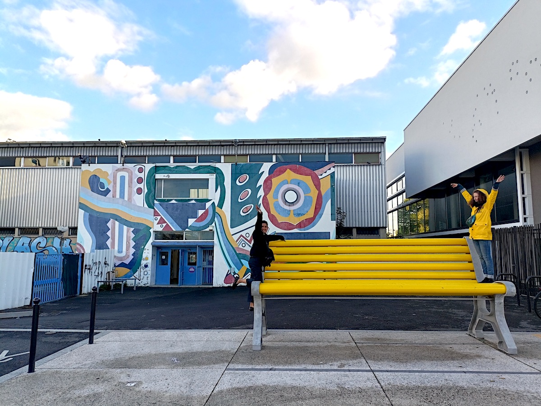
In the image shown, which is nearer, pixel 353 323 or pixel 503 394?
pixel 503 394

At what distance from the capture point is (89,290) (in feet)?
59.4

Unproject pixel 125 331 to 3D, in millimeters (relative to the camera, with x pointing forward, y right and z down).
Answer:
(6746, -2613, 2321)

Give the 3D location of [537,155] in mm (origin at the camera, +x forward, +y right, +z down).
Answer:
(14359, 10234, -1825)

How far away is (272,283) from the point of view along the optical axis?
200 inches

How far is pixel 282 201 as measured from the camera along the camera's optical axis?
69.1 feet

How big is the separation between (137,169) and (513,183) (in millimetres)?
19071

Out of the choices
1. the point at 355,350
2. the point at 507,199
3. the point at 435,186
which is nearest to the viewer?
the point at 355,350

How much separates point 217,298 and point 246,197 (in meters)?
7.97

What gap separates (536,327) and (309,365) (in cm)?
537

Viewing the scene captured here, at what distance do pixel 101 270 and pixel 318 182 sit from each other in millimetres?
12541

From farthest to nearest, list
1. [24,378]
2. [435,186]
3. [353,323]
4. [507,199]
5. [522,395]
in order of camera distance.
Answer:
[435,186] → [507,199] → [353,323] → [24,378] → [522,395]

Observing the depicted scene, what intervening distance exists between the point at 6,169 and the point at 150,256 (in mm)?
16306

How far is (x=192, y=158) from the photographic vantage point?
2773 centimetres

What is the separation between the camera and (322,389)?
3.60 m

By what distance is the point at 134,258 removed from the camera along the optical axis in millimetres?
21359

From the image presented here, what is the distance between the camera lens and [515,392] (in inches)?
136

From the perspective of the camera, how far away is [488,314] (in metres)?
5.26

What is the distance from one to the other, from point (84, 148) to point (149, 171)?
10.0 metres

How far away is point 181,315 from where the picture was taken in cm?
952

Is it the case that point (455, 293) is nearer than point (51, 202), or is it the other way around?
point (455, 293)

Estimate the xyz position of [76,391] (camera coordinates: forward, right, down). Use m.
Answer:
(3.73, -1.93, 1.87)

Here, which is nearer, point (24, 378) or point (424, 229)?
point (24, 378)
